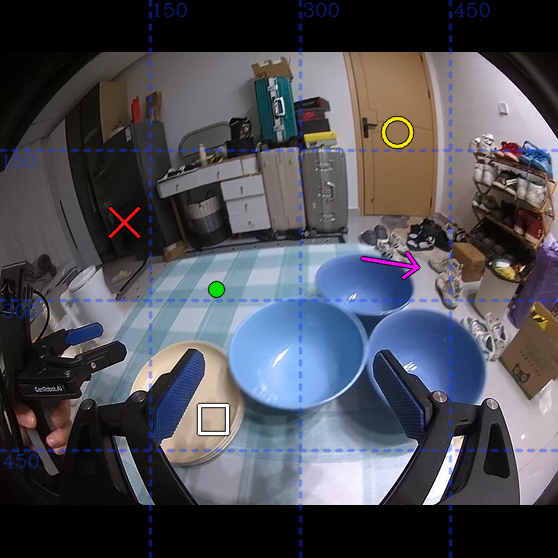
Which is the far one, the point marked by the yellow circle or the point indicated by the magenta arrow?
the point marked by the yellow circle
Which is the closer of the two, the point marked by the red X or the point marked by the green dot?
the point marked by the green dot
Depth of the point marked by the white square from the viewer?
approximately 0.25m
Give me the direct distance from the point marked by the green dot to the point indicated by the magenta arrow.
approximately 1.39m
